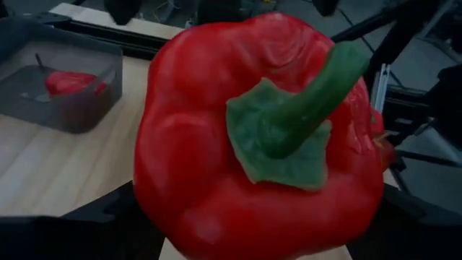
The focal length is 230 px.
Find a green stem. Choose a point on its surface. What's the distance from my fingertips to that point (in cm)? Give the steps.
Where the fingertips would meet: at (254, 173), depth: about 11.0 cm
Green stem: at (289, 122), depth: about 5.9 cm
Ahead = object depth - fingertip depth = 5.9 - 11.0 = -5.1 cm
Right of the fingertips: about 0.4 cm
Down from the fingertips: about -2.2 cm
Straight-line distance = sqrt(ahead^2 + right^2 + down^2) = sqrt((-5.1)^2 + 0.4^2 + (-2.2)^2) = 5.6 cm
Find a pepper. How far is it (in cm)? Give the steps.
Pixel: (258, 180)
Edge pixels: (135, 155), (370, 124)
Apparent span = sqrt((370 - 135)^2 + (155 - 124)^2) = 237 px
Actual span: about 6.8 cm
Distance = focal length * actual span / apparent span = 230 * 6.8 / 237 = 6.6 cm
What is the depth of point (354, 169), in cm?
6.6
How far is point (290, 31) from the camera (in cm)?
6.8
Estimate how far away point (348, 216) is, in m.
0.064
